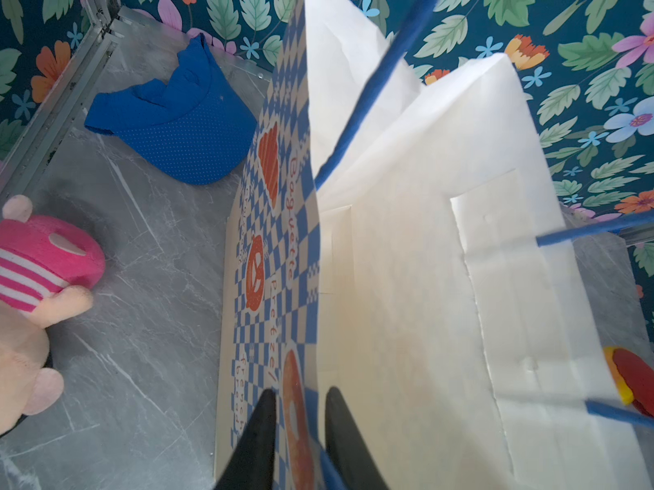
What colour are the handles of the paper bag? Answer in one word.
Blue

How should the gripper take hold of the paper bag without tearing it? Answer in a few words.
Gently, by its handles.

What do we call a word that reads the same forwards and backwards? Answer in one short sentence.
It is called a palindrome.

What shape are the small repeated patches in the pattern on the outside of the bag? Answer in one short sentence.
They are squares, arranged like a checkerboard.

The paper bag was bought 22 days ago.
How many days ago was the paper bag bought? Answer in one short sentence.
The paper bag was bought 22 days ago.

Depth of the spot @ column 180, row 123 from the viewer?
around 32.8 cm

